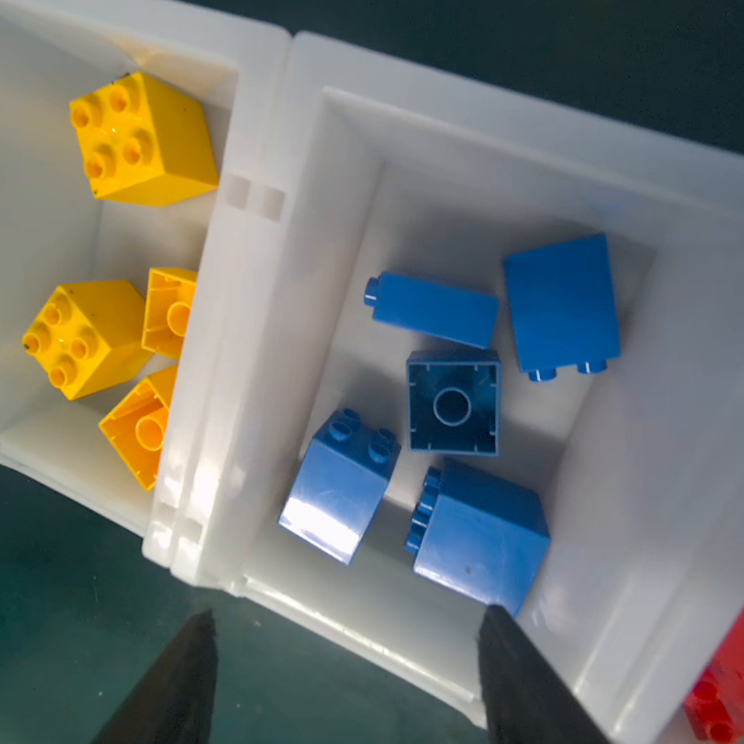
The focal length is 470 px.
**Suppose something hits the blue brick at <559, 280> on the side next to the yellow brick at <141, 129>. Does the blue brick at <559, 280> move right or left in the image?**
right

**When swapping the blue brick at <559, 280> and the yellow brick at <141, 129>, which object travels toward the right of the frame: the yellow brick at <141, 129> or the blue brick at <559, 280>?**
the yellow brick

